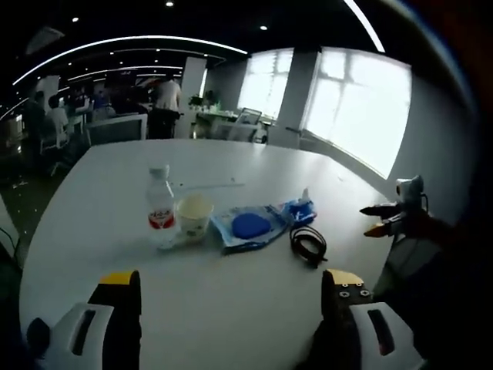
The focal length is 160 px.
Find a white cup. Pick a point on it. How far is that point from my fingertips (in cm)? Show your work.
Where the fingertips would meet: pixel (234, 259), depth: about 12.4 cm
White cup: pixel (194, 208), depth: about 33.8 cm
Forward = object depth - fingertip depth = 33.8 - 12.4 = 21.4 cm
Right of the fingertips: about -8.9 cm
Down from the fingertips: about -2.5 cm
Distance = sqrt(forward^2 + right^2 + down^2) = sqrt(21.4^2 + (-8.9)^2 + (-2.5)^2) = 23.3 cm
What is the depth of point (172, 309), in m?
0.212
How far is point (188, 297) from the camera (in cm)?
24.0
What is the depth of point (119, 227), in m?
0.322
